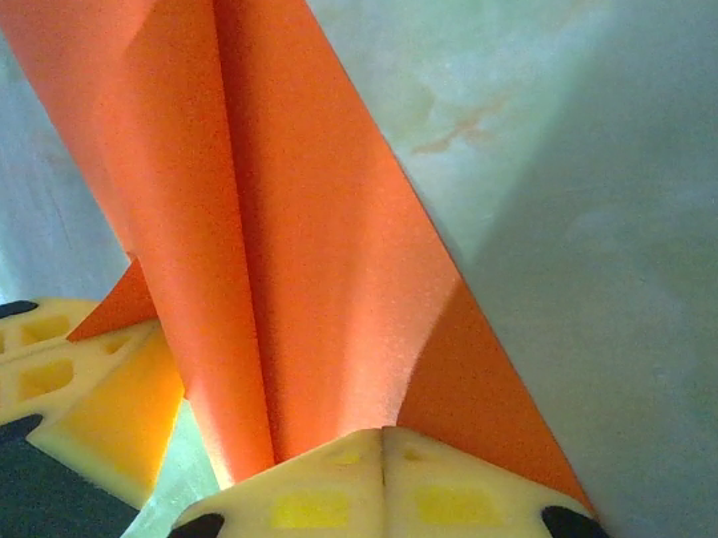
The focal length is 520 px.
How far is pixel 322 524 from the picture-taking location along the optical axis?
0.065m

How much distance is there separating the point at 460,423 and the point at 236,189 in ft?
0.193

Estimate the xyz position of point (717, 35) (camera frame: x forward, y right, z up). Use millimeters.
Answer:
(43, 31, 20)

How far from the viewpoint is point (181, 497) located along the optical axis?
7.55 inches

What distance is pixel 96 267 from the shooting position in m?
0.174

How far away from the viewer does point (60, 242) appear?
193mm

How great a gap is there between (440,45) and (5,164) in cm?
21.4

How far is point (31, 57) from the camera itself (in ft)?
0.506

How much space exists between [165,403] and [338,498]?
0.070 m

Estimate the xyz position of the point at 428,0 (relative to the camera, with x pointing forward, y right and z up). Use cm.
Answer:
(6.1, 0.8, 3.2)

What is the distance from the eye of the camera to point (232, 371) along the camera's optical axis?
115 mm

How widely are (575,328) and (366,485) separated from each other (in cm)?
3.5

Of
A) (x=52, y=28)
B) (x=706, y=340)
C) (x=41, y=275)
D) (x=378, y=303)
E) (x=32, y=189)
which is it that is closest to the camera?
(x=706, y=340)

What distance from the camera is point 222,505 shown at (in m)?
0.068

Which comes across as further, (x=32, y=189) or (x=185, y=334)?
(x=32, y=189)

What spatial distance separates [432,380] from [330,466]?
0.065 ft

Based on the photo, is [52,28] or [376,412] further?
[52,28]

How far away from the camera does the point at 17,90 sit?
0.173 meters

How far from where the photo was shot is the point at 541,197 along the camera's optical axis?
0.195 feet

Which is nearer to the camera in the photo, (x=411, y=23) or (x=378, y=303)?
(x=411, y=23)

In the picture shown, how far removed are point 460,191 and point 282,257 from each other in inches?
1.64

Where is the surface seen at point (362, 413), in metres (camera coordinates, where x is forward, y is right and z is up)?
(0.097, 0.001, -0.027)

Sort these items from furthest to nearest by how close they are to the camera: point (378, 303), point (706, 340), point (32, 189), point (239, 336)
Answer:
point (32, 189) > point (239, 336) > point (378, 303) > point (706, 340)
